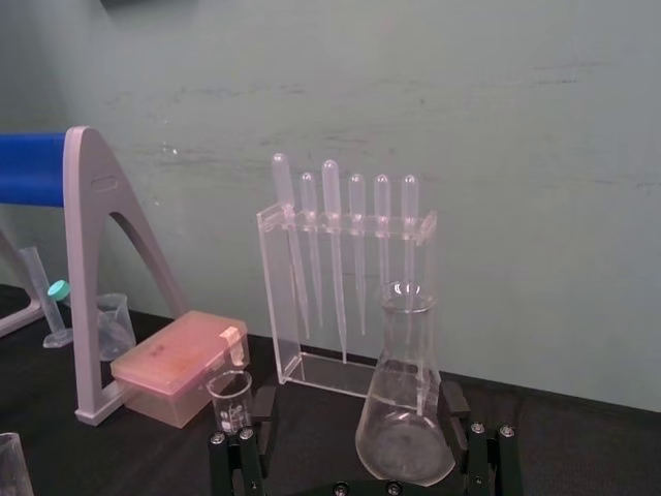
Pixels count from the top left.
**Question:** Estimate the distance from the camera to the spot at (396, 304).
**Answer:** 0.284 meters

**Question:** At what distance from the camera does the spot at (466, 180) appear?
**Answer:** 0.606 meters

**Question:** Let me check the distance from the spot at (396, 304) to the spot at (571, 227).
**Answer:** 0.416 meters

**Question:** From this vantage point, how far off is the spot at (571, 227)?
**Answer:** 0.571 meters

**Question:** please estimate depth for the spot at (279, 396)
**Answer:** 0.421 meters

**Question:** Tell me the distance between the camera and the spot at (600, 460).
**Answer:** 0.326 meters

**Question:** Verify: the spot at (150, 211) has smaller depth from the camera than the spot at (574, 110). (yes/no)
**Answer:** no

**Question:** how far apart the spot at (574, 110) and the spot at (279, 396)
**Answer:** 0.506 meters

